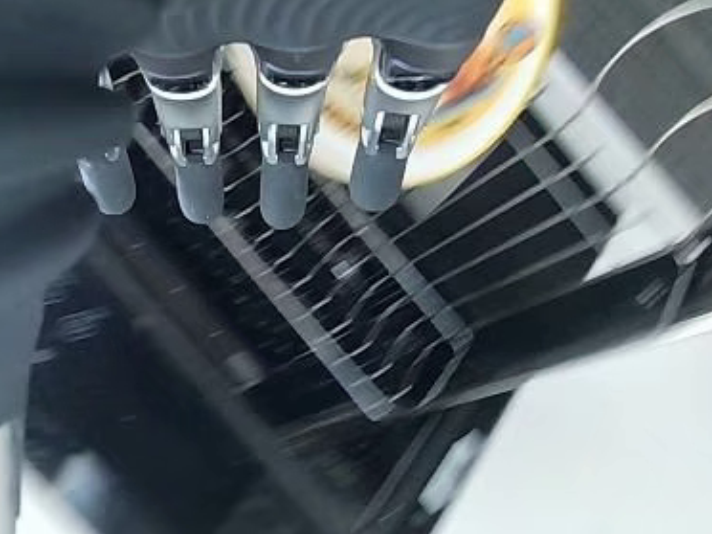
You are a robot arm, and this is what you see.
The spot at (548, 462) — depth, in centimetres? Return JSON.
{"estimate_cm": 44.5}
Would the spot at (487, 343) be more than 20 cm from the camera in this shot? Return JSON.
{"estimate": true}
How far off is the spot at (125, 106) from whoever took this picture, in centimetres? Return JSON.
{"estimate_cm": 6.4}
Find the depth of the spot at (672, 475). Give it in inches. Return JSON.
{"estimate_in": 20.4}
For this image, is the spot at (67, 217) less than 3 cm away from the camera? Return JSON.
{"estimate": false}
